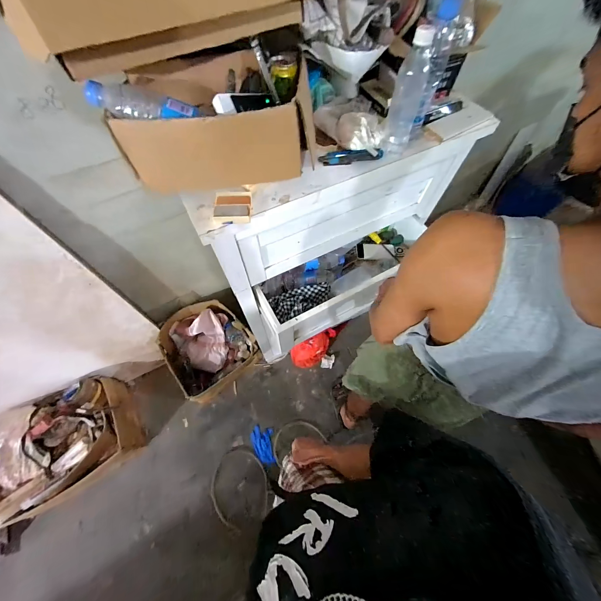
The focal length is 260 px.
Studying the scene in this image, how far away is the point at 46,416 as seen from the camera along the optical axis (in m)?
1.176

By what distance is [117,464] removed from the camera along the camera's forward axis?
4.349ft

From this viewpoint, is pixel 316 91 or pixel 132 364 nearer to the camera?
pixel 316 91

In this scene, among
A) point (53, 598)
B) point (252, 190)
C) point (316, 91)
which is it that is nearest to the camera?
point (252, 190)

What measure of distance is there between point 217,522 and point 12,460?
934 mm

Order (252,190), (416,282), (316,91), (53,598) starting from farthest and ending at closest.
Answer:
(53,598) > (316,91) > (252,190) > (416,282)

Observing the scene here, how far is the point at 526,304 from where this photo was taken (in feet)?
0.869

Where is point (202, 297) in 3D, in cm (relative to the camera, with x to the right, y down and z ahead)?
(-54.4, -1.6, 144.6)

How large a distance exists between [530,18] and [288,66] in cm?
137.6

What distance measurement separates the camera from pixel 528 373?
322 millimetres

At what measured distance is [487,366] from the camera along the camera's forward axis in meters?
0.355

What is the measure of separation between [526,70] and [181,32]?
1.629m

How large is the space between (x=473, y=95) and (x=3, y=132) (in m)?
1.976

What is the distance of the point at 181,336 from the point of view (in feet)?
4.733

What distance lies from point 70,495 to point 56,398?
0.471 m

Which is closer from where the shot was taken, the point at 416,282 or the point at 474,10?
the point at 416,282

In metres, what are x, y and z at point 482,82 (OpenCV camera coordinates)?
(0.955, -1.143, 1.375)

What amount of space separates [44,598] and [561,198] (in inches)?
87.21

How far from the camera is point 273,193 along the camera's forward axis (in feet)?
1.781

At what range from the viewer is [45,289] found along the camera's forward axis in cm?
90.0

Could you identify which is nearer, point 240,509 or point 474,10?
point 474,10

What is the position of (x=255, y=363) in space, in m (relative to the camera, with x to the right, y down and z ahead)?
(-0.275, 0.381, 1.592)

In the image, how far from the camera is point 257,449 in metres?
1.380
